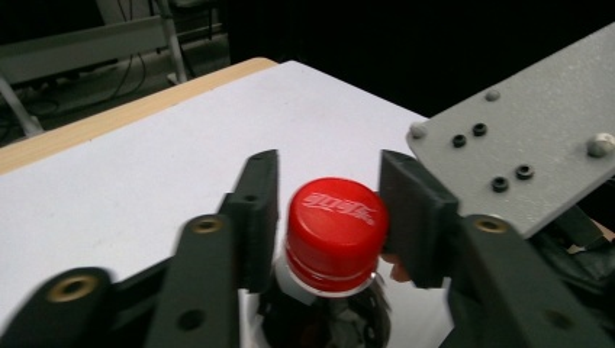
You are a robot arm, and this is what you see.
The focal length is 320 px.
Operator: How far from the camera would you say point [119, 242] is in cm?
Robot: 31.4 centimeters
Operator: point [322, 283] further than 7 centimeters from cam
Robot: Yep
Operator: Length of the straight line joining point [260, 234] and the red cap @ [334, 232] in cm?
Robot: 2.1 centimeters
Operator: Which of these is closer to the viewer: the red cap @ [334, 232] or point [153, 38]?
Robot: The red cap @ [334, 232]
